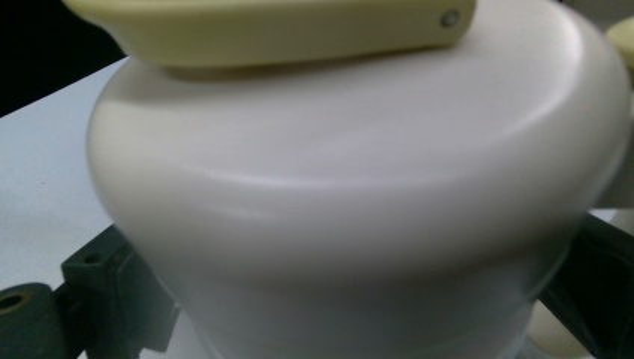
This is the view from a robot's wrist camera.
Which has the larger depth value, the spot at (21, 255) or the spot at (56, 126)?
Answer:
the spot at (56, 126)
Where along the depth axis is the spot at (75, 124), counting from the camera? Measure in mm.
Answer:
roughly 290 millimeters
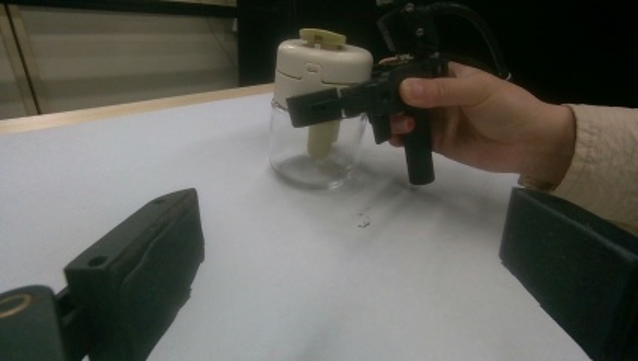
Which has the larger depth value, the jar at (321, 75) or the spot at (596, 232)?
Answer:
the jar at (321, 75)
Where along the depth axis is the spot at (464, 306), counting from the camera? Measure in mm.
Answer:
roughly 201 millimeters
